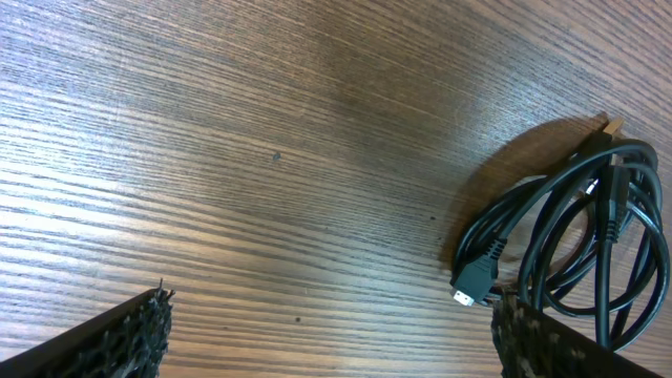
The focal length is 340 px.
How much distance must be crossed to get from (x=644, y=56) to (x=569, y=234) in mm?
114

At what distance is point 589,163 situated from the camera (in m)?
0.173

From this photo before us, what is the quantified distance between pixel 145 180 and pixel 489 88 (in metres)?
0.160

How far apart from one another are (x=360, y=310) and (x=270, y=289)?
6.2 cm

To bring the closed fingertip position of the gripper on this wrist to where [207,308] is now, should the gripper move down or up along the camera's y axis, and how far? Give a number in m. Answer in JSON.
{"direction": "down", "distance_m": 0.031}

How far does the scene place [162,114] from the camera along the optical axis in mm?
132

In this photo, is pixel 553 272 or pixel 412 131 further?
pixel 553 272

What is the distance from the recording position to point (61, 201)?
0.457 ft

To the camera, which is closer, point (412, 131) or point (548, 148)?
point (412, 131)

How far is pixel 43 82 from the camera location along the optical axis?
0.118m

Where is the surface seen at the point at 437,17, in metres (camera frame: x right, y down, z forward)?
(0.041, -0.071, 0.138)

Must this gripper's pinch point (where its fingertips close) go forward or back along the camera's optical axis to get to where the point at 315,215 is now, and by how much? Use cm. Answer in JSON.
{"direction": "forward", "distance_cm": 7.7}

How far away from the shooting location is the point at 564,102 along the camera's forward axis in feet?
0.571

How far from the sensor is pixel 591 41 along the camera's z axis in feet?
0.526

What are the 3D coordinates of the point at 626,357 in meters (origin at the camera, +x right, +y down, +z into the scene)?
(0.302, 0.175, 0.352)

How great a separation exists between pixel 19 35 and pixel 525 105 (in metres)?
0.206

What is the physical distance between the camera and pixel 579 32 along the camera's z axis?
0.513ft

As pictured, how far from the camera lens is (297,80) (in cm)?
13.8

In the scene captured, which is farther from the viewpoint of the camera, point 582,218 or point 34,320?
point 582,218

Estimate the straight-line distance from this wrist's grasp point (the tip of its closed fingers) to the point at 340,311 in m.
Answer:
0.125

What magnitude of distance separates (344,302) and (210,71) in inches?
5.89

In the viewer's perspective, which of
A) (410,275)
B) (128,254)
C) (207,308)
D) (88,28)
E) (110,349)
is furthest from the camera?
(410,275)

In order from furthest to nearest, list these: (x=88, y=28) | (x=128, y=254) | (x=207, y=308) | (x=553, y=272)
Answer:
(x=553, y=272) → (x=207, y=308) → (x=128, y=254) → (x=88, y=28)

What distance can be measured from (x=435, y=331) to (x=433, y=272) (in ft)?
0.202

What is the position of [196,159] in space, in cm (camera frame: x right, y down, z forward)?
(-5.9, -1.3, 14.4)

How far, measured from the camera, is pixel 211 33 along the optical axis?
0.123 meters

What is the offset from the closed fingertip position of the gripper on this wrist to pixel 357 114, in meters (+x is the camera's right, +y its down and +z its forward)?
(0.010, -0.067, 0.056)
